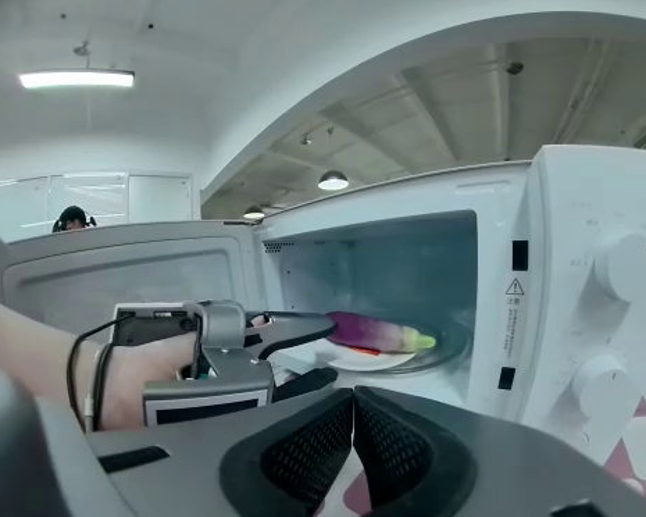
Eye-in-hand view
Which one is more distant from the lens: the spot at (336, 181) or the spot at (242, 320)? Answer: spot at (336, 181)
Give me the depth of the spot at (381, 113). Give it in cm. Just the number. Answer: 349.1
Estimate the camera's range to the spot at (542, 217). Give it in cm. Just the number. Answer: 9.1
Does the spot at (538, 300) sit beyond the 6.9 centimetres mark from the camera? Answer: yes
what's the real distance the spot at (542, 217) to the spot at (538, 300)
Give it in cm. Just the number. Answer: 5.7
